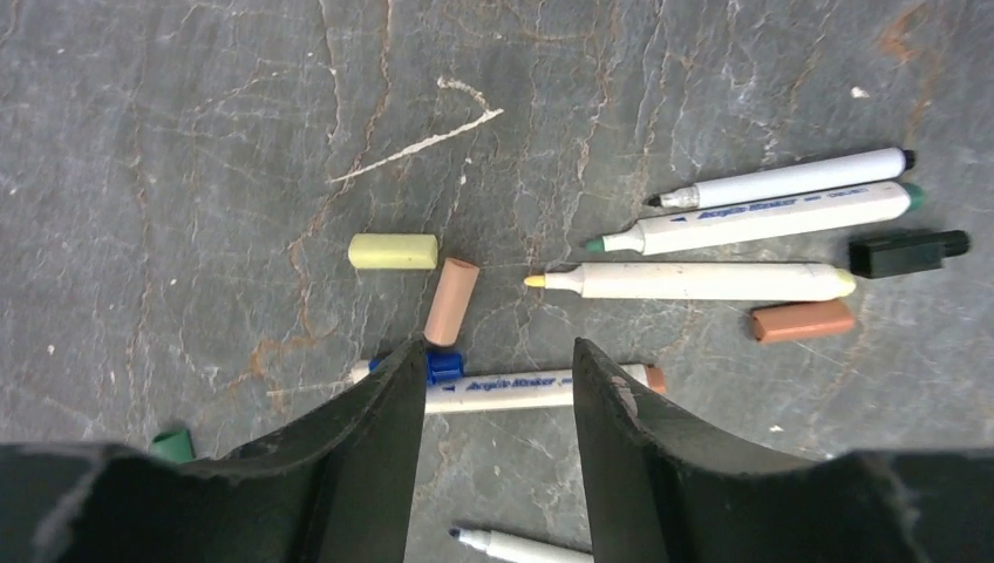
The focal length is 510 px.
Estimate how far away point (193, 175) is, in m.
0.19
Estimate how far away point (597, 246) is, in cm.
17.8
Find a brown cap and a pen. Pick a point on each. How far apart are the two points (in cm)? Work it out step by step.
Brown cap: pixel (795, 321), depth ≈ 17.7 cm
Pen: pixel (882, 164), depth ≈ 16.5 cm
Offset in the image plane ≈ 5.7 cm
Depth offset = 17.7 - 16.5 = 1.2 cm
Straight-line distance = sqrt(offset in the image plane^2 + depth offset^2) = sqrt(5.7^2 + 1.2^2) = 5.8 cm
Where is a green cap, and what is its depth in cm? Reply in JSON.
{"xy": [916, 192], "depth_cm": 16.6}
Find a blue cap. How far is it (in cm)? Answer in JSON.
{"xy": [443, 363], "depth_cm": 18.8}
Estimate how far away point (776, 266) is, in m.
0.18
